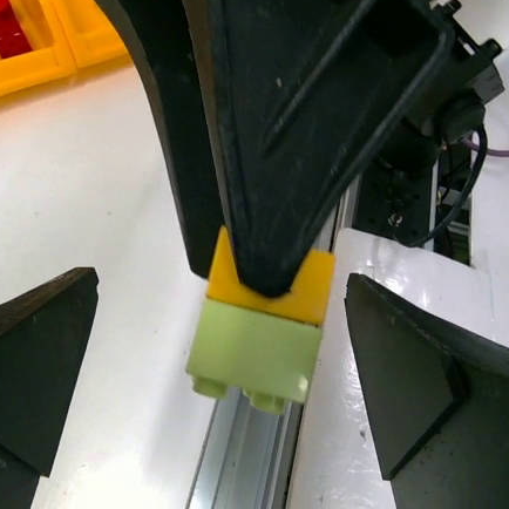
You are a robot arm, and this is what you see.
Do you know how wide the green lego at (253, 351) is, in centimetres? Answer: 2.0cm.
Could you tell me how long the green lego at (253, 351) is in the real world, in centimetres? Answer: 3.1cm.
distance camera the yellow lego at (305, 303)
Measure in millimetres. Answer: 118mm.
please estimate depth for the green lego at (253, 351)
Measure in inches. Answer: 4.5in.
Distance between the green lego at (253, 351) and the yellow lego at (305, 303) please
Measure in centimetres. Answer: 1.8cm.
